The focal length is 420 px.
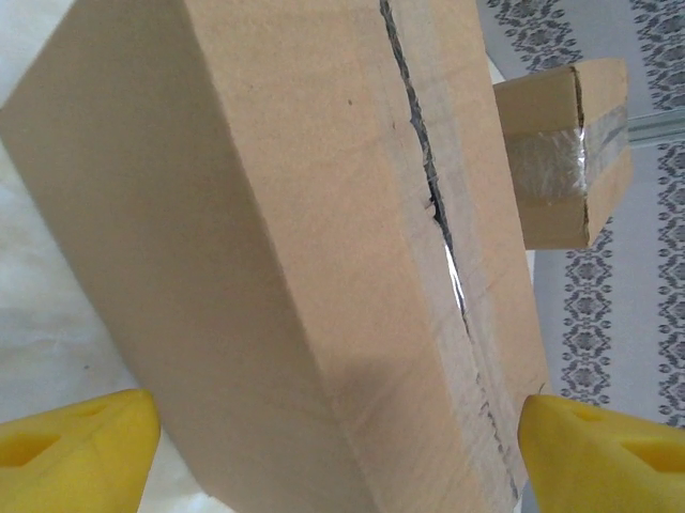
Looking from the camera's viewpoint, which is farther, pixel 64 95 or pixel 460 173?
pixel 460 173

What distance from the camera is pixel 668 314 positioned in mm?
636

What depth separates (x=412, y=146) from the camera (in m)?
0.129

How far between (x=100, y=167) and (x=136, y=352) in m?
0.101

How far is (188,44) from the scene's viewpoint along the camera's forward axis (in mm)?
79

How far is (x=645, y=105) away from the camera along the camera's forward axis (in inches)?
25.91

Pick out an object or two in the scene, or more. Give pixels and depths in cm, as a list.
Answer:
- dark slit (431, 181): 13.7 cm

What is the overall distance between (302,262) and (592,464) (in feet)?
0.216

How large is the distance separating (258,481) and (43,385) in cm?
11.2

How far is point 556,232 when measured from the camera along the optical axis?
32.3 cm

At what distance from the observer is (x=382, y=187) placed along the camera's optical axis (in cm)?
11.7

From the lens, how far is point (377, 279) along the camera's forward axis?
11.5cm

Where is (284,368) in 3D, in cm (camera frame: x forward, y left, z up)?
(11.1, 1.4, -2.9)

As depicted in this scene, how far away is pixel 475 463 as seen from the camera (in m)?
0.158

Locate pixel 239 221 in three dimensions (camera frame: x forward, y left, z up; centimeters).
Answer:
(9.4, 2.1, 0.9)

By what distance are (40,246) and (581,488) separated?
0.223 meters

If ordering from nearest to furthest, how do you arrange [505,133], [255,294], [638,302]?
1. [255,294]
2. [505,133]
3. [638,302]

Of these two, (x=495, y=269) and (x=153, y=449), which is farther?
(x=495, y=269)
